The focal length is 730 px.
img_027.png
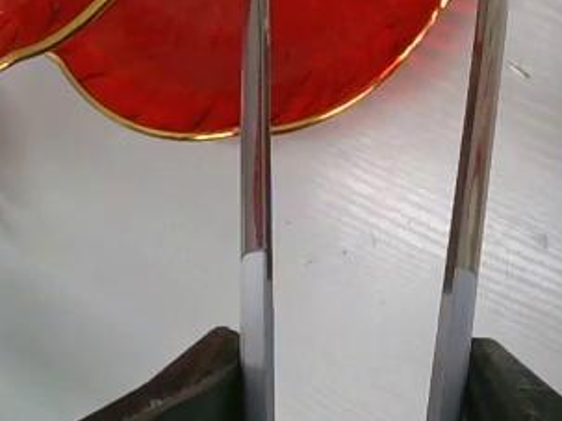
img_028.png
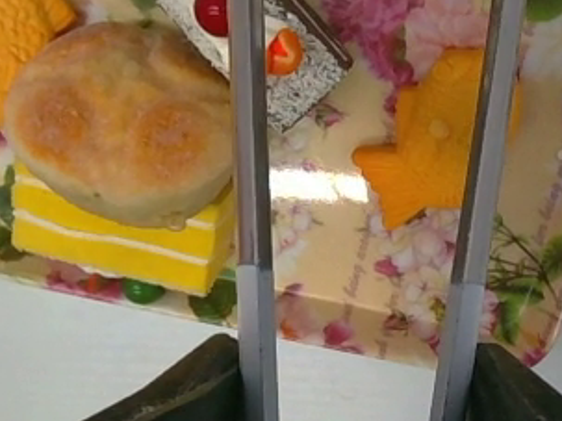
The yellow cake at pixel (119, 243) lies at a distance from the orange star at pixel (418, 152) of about 3.8 inches.
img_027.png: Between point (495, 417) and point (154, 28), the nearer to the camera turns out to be point (495, 417).
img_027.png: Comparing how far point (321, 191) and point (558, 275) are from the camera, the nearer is point (558, 275).
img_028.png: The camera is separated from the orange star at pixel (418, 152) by 8.6 inches.
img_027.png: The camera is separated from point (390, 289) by 11.7 inches.
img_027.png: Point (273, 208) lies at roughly 12.5 inches from the camera.
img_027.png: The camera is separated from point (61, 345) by 15.7 inches.
